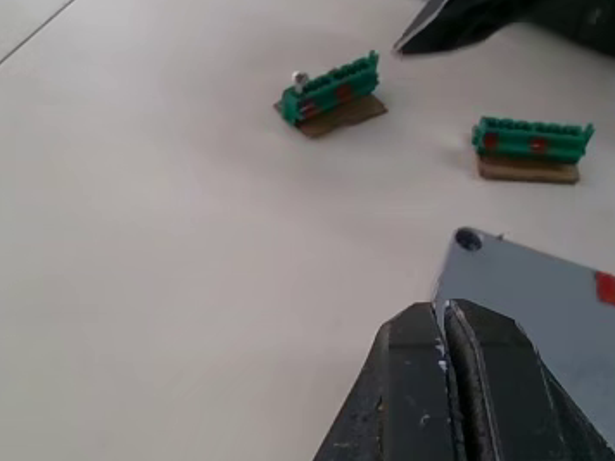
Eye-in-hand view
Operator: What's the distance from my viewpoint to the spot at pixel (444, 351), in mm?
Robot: 74
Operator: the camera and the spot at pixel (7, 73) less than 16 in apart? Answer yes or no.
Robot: yes
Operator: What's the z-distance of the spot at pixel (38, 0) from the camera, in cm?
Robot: 31.3
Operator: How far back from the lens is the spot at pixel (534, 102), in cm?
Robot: 29.0
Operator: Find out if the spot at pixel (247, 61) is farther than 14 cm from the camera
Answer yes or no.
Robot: yes
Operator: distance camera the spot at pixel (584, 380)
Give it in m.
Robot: 0.154
